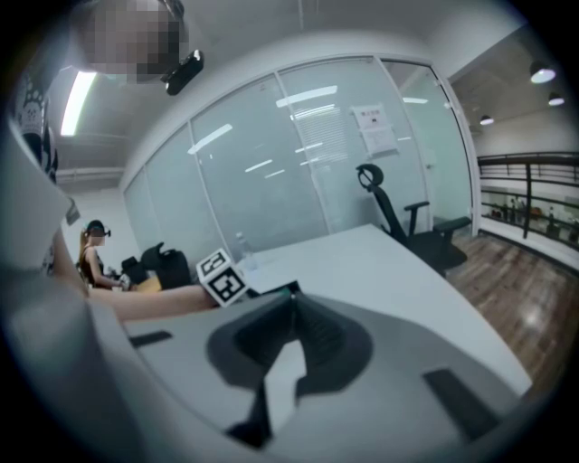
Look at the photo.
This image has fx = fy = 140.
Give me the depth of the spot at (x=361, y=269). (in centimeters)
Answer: 46.8 centimeters
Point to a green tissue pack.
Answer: I can't find the green tissue pack in this picture.
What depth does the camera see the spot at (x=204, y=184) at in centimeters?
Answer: 128.1 centimeters
